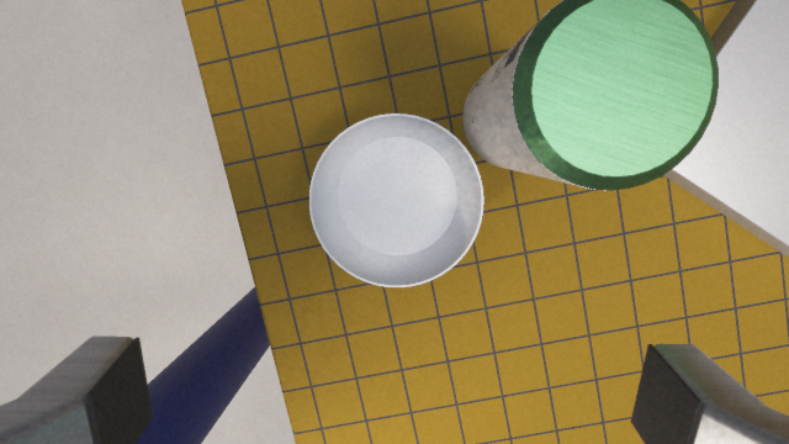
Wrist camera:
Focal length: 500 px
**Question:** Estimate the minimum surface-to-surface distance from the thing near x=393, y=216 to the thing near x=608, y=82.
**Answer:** 5 millimetres

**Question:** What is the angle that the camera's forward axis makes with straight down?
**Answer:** 9 degrees

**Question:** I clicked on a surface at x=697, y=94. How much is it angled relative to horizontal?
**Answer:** 0 degrees

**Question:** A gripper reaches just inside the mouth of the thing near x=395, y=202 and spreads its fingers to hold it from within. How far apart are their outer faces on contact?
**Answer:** 80 millimetres

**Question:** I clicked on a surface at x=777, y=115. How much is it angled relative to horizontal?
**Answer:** 0 degrees

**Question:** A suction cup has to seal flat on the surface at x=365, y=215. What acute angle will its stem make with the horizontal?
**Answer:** 90 degrees

